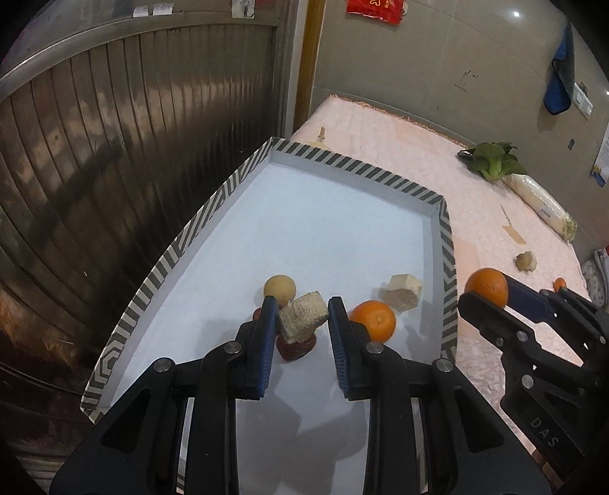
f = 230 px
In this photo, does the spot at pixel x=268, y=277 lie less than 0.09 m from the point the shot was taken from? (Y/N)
N
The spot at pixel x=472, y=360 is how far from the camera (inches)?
6.2 in
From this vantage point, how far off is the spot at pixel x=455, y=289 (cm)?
16.5 cm
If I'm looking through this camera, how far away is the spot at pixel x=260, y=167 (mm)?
265 mm
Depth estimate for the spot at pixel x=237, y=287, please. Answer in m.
0.182 m
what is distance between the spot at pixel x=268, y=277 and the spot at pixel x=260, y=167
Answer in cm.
14.3 cm
